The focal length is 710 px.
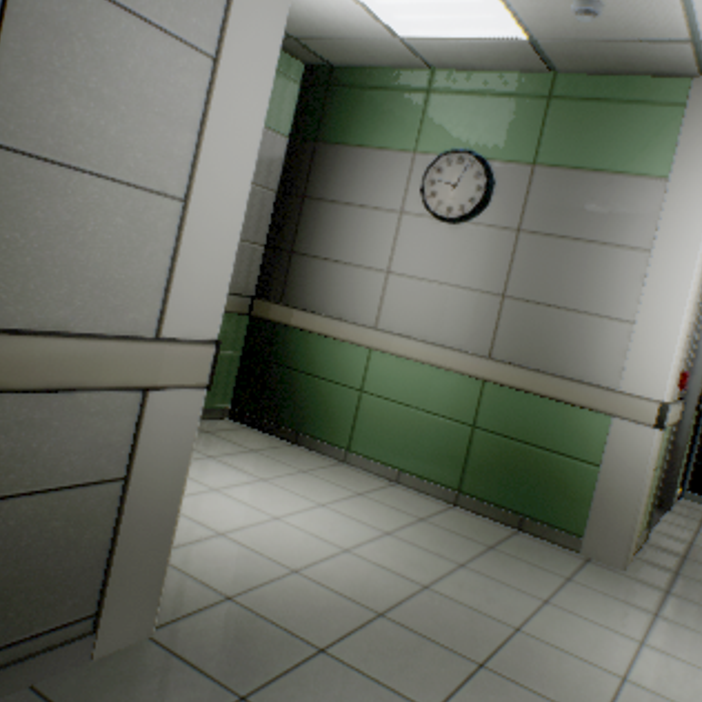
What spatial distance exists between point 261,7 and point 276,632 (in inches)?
95.7

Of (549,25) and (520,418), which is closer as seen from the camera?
(549,25)

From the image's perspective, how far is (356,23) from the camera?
4.96 m

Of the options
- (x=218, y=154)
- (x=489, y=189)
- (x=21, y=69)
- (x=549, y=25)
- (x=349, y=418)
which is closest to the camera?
(x=21, y=69)

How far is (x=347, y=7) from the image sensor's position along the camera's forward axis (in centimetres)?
470

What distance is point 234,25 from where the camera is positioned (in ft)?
7.65

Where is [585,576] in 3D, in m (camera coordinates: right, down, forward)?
(1.46, 1.38, 4.55)

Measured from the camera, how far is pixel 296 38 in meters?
5.62

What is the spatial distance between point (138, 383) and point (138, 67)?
3.27 ft

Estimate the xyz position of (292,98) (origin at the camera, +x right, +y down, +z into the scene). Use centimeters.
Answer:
(-53, -228, 623)

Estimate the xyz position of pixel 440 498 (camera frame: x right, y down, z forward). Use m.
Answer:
(0.68, 1.10, 5.49)

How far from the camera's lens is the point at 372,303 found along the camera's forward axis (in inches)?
230

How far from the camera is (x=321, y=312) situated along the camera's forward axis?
610 cm

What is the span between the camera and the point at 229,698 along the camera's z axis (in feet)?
8.21

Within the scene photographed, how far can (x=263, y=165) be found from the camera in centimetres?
613

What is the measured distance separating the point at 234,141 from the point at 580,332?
3293mm

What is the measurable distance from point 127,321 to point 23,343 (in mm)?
400

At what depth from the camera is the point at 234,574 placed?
345 centimetres

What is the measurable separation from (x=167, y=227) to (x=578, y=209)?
3533 millimetres

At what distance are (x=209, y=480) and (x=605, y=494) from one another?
2640 millimetres

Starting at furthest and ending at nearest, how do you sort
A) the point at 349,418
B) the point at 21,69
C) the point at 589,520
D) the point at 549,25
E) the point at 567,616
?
the point at 349,418
the point at 589,520
the point at 549,25
the point at 567,616
the point at 21,69

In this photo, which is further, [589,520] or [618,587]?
[589,520]

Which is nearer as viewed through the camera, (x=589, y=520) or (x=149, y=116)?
(x=149, y=116)
